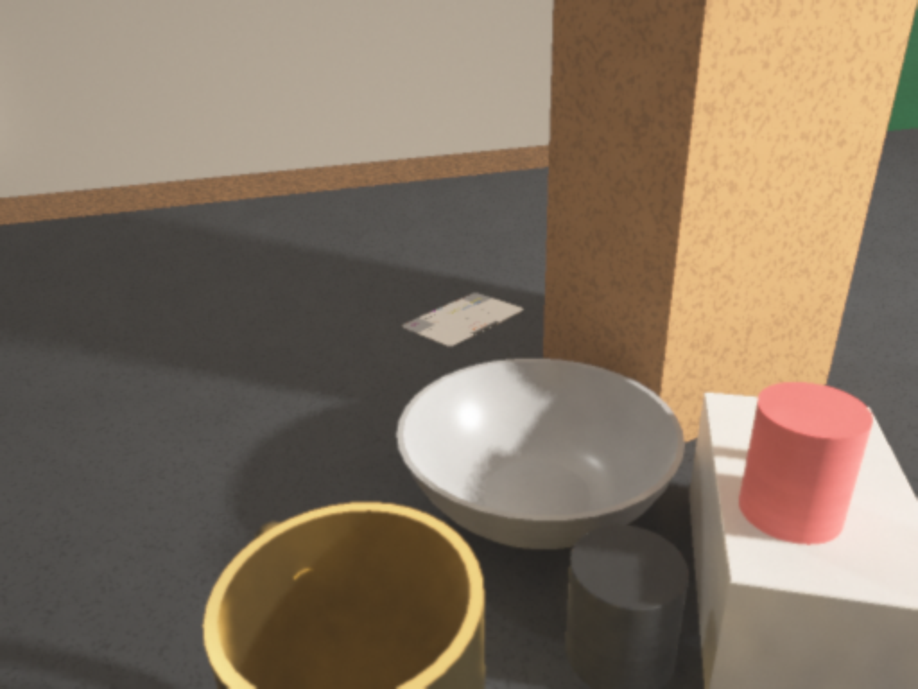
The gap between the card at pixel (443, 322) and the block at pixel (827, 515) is 8 inches.
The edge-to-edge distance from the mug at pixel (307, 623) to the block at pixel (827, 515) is 4 inches.
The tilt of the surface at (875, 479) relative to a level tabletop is 0°.
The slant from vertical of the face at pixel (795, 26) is 0°.
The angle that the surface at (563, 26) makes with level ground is 90°.
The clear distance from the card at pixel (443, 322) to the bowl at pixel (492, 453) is 5 inches.
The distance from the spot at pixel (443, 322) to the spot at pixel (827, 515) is 14 inches.
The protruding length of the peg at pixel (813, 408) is 2 inches.
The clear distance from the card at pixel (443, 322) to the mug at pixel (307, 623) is 11 inches.
